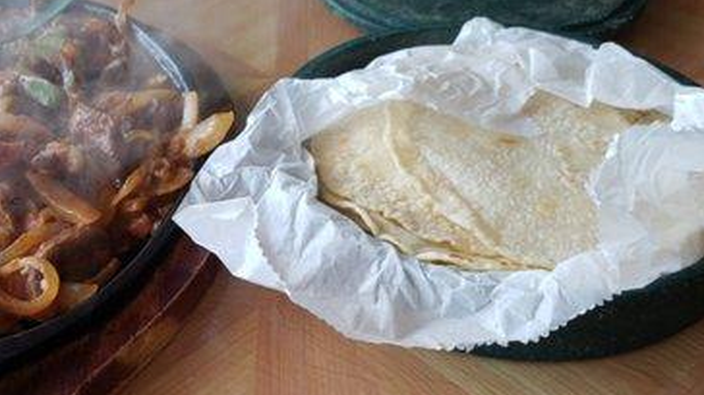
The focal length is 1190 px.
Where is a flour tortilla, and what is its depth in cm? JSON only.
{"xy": [472, 182], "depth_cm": 45.8}
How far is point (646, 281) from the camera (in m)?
0.406
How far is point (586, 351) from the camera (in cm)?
43.4
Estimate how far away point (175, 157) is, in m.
0.510
